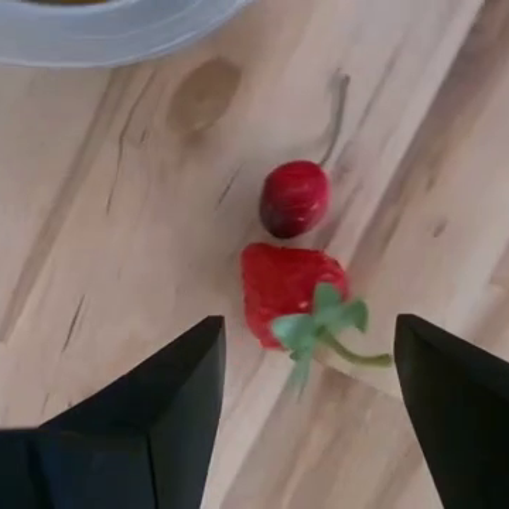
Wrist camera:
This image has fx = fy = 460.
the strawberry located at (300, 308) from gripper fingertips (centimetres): 1.5
